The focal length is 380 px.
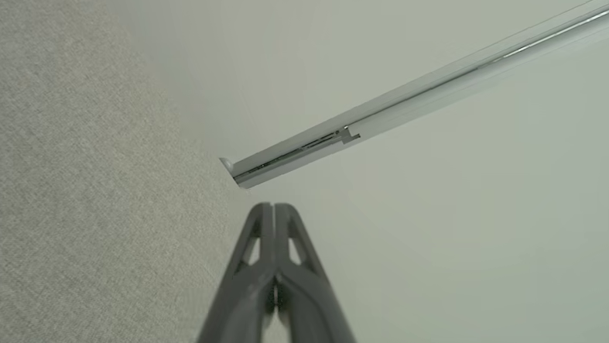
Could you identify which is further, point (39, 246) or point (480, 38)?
point (480, 38)

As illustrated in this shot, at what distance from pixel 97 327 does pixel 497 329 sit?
110.0cm

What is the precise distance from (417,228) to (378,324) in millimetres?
321

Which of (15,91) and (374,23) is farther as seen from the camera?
(374,23)

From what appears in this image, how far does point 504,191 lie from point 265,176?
0.511 meters

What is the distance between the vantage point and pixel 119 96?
0.965 feet

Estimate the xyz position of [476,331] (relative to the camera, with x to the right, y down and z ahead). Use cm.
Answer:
(46.7, 43.6, 102.1)

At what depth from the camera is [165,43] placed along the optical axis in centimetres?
67.7

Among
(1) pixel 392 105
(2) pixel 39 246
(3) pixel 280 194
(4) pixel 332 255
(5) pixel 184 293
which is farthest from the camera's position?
(4) pixel 332 255

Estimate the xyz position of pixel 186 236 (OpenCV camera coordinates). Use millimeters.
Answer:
(-93, 52, 292)

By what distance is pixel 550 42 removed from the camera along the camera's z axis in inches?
26.98

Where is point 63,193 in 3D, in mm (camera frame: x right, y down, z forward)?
(-133, 12, 200)

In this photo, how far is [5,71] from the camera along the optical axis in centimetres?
19.8

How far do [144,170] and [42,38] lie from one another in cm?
10.9

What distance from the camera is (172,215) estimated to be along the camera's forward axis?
0.944ft

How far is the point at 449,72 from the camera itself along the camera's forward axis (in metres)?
0.714

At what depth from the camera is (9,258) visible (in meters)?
0.158

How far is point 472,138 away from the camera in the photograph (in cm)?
76.1

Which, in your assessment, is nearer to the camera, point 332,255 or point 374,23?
point 374,23

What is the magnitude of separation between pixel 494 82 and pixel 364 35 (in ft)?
0.844

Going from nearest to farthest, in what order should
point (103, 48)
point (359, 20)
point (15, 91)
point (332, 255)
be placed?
1. point (15, 91)
2. point (103, 48)
3. point (359, 20)
4. point (332, 255)

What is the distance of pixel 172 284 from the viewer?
0.829 feet

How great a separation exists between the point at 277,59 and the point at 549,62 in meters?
0.490
